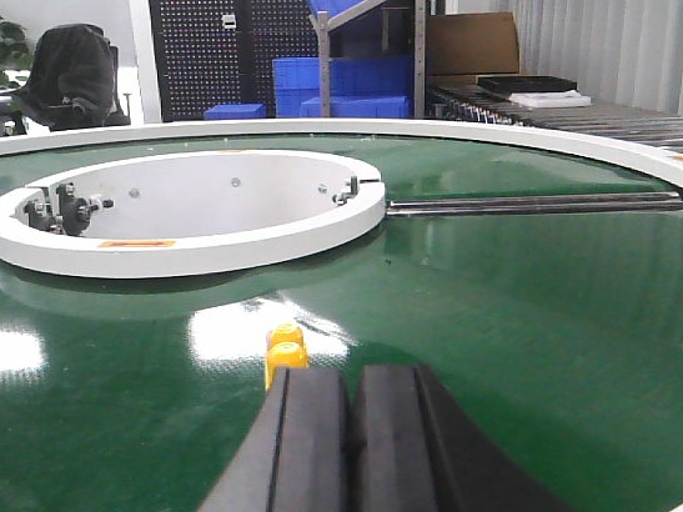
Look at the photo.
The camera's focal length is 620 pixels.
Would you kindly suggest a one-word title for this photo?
Workspace
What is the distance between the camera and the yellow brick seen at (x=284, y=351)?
41.2 centimetres, roughly.
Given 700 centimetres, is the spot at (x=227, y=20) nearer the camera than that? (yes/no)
yes
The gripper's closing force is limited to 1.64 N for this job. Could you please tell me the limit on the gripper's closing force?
It is 1.64 N.
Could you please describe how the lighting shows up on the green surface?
Bright light reflects off the glossy green surface, leaving white glare patches.
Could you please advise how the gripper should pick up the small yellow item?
Center the open jaws around it, lower them slowly and close gently so it doesn't tip or slide.
